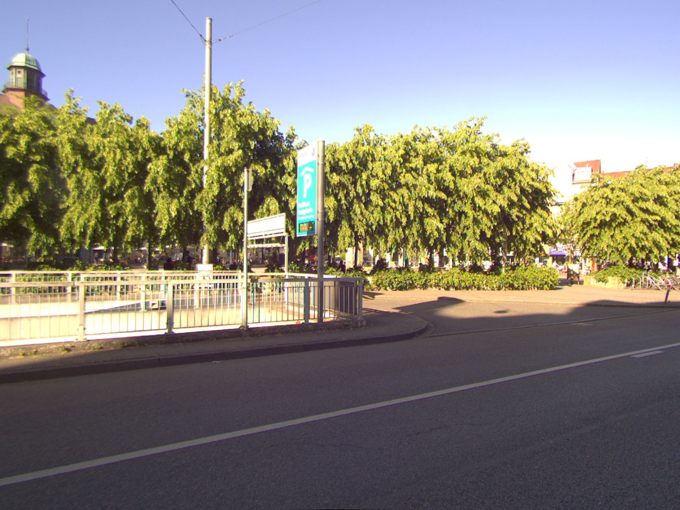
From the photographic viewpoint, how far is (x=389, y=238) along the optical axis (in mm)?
18519

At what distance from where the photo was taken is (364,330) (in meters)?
8.73

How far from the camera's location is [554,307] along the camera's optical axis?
13922 mm

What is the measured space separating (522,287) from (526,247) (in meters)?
2.33

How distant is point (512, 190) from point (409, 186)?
5328 mm

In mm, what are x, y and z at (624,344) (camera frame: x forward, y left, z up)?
(7673, -5232, -1587)

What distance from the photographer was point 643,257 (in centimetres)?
2449

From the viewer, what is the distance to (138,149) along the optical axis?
53.2 ft

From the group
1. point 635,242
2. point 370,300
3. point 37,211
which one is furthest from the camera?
point 635,242

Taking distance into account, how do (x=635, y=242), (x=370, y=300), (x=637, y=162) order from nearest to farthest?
1. (x=370, y=300)
2. (x=635, y=242)
3. (x=637, y=162)

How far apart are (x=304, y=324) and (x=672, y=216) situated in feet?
80.4

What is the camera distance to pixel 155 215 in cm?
1583

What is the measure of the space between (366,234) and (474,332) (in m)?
9.91

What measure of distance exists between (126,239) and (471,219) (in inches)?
588

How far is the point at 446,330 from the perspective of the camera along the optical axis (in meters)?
9.62

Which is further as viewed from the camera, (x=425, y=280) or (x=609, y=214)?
(x=609, y=214)

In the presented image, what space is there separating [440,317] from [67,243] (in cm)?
1393

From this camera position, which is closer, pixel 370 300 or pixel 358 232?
pixel 370 300

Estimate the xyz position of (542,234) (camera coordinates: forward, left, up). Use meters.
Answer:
(21.80, -10.53, 1.03)

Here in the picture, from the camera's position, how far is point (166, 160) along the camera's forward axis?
16.6m

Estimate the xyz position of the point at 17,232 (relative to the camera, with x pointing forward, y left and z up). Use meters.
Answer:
(16.82, 12.98, 0.87)

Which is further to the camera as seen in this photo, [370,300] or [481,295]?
[481,295]

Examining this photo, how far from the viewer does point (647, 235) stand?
75.6 ft
